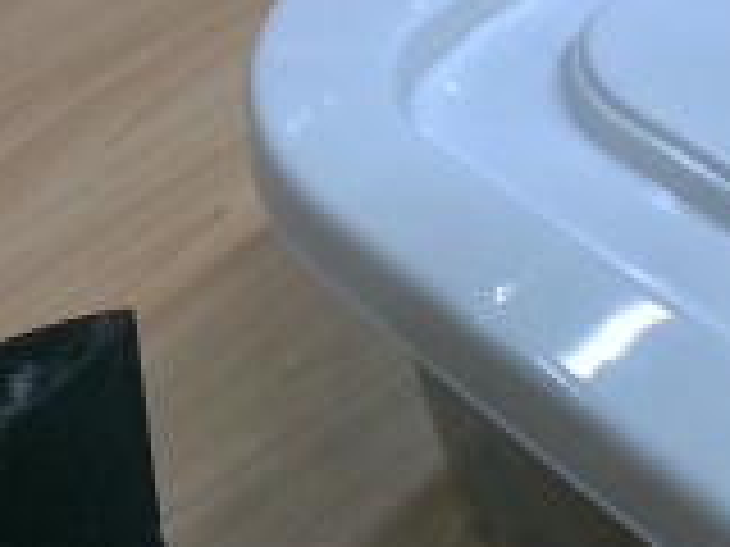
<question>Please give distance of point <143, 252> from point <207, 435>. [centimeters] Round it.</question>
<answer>6 centimeters</answer>
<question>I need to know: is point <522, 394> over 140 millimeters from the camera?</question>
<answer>no</answer>
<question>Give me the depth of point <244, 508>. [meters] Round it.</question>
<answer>0.24 meters</answer>
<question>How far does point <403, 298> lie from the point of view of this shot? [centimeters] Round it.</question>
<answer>12 centimeters</answer>
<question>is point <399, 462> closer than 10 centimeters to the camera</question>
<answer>no</answer>
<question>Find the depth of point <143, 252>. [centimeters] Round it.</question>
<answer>29 centimeters</answer>
